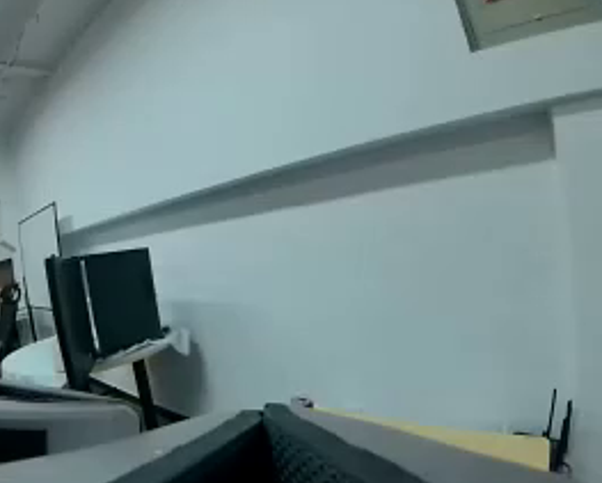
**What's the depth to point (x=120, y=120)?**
Approximately 196 cm.

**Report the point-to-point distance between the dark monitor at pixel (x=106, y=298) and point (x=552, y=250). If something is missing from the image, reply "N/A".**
Approximately 177 cm.

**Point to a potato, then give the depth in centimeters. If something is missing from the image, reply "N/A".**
N/A

